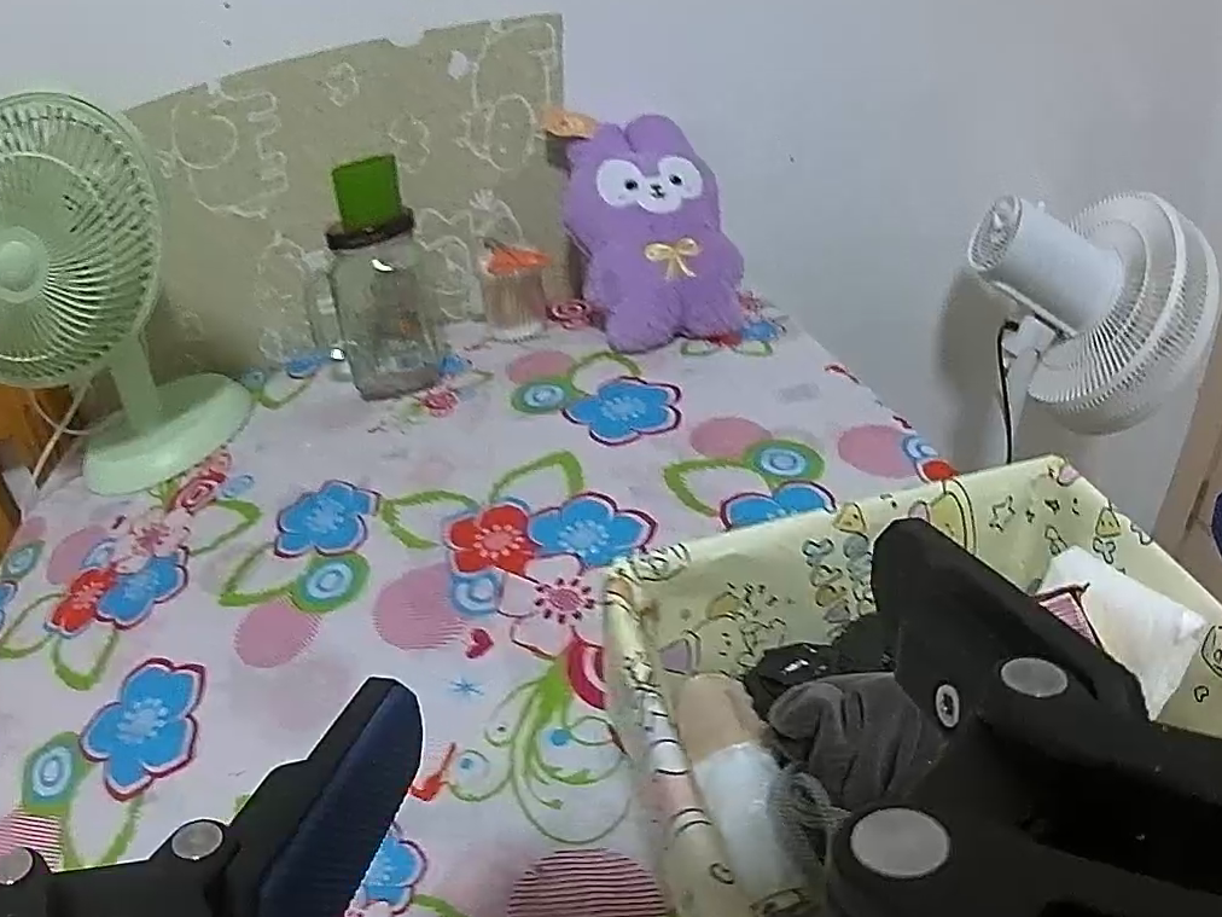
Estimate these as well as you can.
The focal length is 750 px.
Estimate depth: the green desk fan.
36.3 cm.

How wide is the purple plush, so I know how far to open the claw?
11.9 cm.

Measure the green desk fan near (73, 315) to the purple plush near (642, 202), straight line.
45.7 cm.

